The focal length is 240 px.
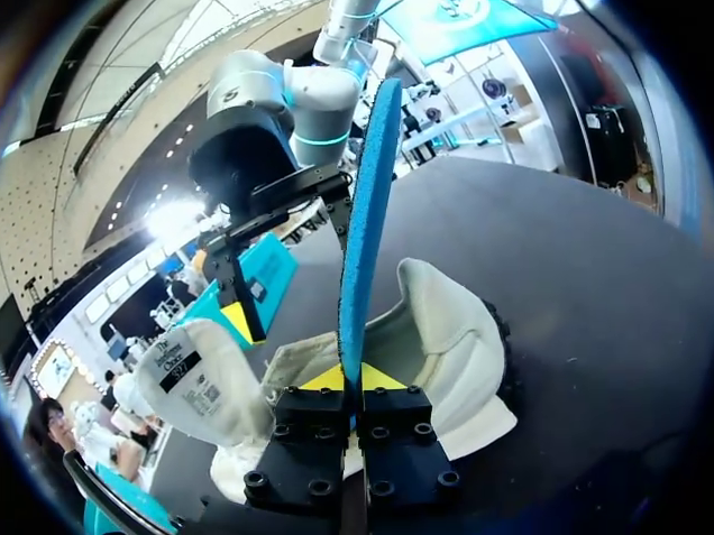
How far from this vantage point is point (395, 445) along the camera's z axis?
5.7 cm

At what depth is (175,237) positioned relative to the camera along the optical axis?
4.884m

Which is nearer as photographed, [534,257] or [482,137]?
[534,257]

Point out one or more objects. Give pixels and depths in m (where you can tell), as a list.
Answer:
- insole (364, 201)
- shoe (451, 337): 0.098 m

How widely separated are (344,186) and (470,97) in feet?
14.131

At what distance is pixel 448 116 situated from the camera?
3.841 meters

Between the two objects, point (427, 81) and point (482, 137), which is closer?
point (427, 81)

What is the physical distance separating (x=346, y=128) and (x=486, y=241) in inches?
10.09

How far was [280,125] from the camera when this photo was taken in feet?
0.665

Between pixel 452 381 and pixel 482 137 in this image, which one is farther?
pixel 482 137

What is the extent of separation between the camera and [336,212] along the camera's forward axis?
170 mm

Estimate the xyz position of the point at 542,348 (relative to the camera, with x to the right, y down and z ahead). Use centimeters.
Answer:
(14.4, 6.1, 13.4)

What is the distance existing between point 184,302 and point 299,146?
18.111 ft

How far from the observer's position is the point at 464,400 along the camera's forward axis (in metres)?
0.094

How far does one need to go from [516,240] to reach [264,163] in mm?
282

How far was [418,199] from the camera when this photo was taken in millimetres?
577

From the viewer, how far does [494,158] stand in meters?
2.665

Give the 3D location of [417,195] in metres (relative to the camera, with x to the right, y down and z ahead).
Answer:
(0.162, -0.194, 0.606)
